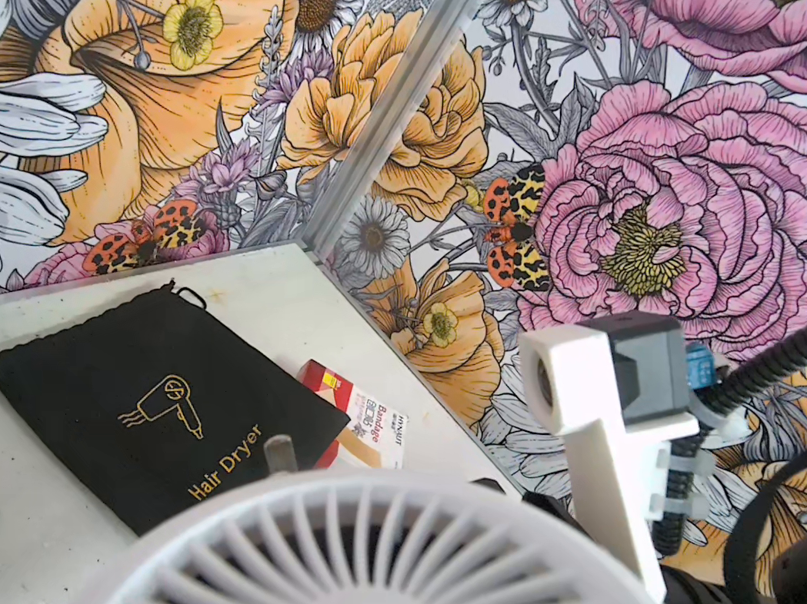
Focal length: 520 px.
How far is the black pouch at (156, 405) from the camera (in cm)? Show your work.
Actual span ≈ 19.5 cm
Edges: (84, 483), (228, 330)
Span in pixels = √((228 - 84)² + (483 - 330)²) = 210 px
Depth = focal length × actual span / span in pixels = 520 × 19.5 / 210 = 48.3 cm
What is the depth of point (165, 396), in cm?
48.1
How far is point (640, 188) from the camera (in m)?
0.619
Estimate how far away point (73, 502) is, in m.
0.390
